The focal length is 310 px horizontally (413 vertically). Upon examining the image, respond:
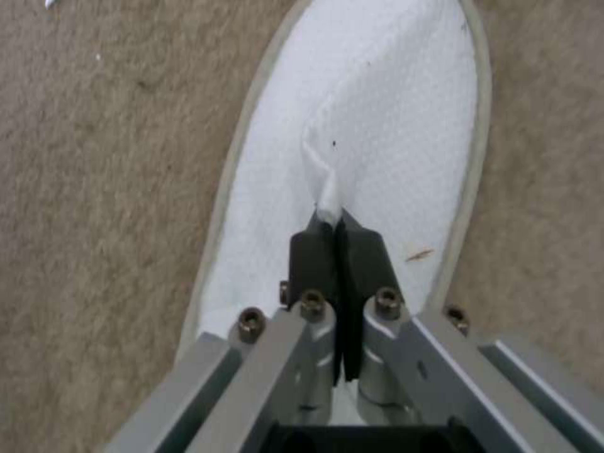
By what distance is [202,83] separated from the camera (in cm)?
17.1

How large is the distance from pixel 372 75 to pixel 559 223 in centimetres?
9.6

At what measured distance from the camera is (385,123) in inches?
5.73

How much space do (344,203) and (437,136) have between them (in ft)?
0.165

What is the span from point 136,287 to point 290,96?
0.108 metres

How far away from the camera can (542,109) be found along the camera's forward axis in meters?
0.141

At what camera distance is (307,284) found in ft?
0.325

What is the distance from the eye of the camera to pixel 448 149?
5.55 inches

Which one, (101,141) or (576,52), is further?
(101,141)

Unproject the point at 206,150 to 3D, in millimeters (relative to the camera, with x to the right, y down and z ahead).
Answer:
(-52, -30, 162)

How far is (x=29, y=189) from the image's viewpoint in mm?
172

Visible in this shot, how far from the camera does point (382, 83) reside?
0.147 m

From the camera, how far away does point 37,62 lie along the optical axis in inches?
7.49

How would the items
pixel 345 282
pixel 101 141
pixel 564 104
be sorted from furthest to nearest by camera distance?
pixel 101 141
pixel 564 104
pixel 345 282

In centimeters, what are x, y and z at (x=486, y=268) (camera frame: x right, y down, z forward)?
(8.0, 1.4, 13.1)

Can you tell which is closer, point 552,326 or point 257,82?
point 552,326

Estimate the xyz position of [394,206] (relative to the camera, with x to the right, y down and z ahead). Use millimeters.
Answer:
(43, -7, 141)

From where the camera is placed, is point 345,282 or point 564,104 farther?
point 564,104

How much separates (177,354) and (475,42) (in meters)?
0.185

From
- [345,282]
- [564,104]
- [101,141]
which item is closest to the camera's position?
[345,282]

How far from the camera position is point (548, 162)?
0.447ft

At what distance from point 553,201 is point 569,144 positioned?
2.2 cm

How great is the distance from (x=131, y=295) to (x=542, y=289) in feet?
0.618
